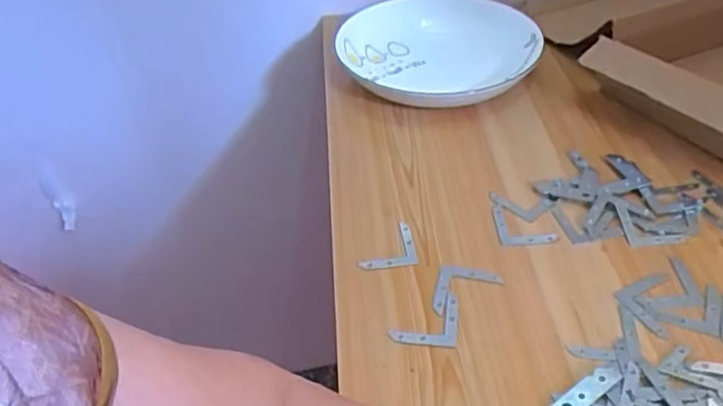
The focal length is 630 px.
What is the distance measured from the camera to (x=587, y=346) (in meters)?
0.390

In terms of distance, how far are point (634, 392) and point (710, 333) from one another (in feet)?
0.257

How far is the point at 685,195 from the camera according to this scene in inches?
19.53

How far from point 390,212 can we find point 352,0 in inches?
18.36

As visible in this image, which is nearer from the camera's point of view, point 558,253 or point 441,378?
point 441,378

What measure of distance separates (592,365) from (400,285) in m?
0.131

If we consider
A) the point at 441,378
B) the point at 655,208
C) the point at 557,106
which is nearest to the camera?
the point at 441,378

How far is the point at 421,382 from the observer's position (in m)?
0.378

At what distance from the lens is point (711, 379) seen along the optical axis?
36.5cm

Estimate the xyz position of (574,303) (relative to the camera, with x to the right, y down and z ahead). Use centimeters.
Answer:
(14.0, 6.5, 41.4)

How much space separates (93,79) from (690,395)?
62.0 cm

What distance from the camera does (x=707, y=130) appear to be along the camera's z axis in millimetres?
501

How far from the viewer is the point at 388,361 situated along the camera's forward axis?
1.278 feet

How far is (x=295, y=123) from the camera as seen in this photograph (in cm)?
43.9

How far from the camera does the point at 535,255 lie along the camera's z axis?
454mm

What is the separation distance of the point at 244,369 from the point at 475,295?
183 mm

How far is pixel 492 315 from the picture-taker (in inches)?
16.19

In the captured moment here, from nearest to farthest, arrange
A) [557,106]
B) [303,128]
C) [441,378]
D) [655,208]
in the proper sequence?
[441,378] → [303,128] → [655,208] → [557,106]

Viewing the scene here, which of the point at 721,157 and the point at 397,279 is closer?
the point at 397,279

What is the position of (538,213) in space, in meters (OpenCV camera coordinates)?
(0.139, 0.008, 0.495)

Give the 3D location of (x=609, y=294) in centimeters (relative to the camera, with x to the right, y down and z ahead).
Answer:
(16.5, 6.1, 42.2)
